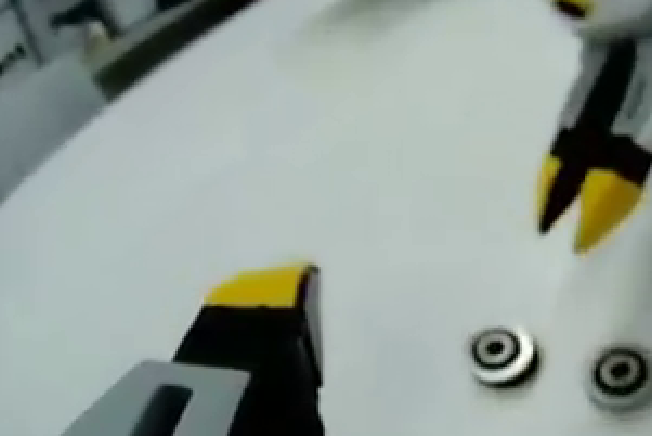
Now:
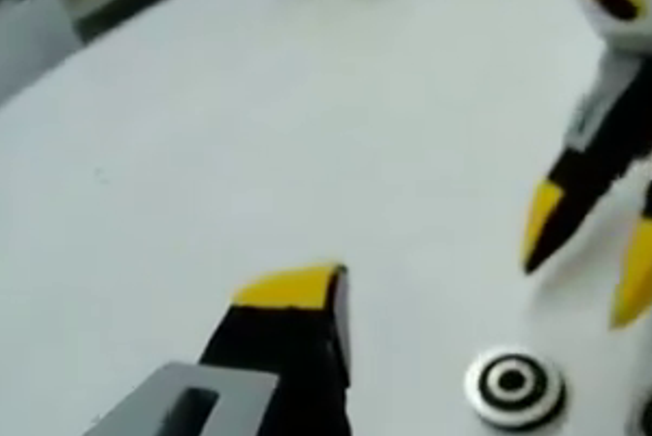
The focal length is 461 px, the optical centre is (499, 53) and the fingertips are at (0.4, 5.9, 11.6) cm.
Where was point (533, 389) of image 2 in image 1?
[512, 353]
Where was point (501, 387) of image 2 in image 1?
[488, 352]
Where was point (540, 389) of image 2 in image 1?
[516, 353]
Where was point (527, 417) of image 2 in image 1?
[510, 374]
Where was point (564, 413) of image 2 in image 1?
[539, 369]
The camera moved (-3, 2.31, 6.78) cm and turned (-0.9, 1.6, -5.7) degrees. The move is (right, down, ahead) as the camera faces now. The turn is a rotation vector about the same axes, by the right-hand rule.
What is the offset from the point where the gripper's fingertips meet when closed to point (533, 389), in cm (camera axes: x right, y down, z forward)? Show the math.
In image 1: (512, 353)
Lens distortion: too large to triangulate
Depth by eye ≈ 15.8 cm
Right of the camera ≈ 1.5 cm
Down from the camera ≈ 14.3 cm
Offset = (right, down, depth) - fingertips = (1.5, 14.3, 15.8) - (0.4, 5.9, 11.6) = (1.1, 8.4, 4.2) cm
Is that point where the fingertips would close? no
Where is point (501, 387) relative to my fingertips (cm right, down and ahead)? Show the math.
In image 1: (488, 352)
Lens distortion: too large to triangulate
Depth by eye ≈ 15.9 cm
Right of the camera ≈ 0.1 cm
Down from the camera ≈ 14.2 cm
Offset = (right, down, depth) - fingertips = (0.1, 14.2, 15.9) - (0.4, 5.9, 11.6) = (-0.3, 8.3, 4.3) cm
Is that point where the fingertips would close? no
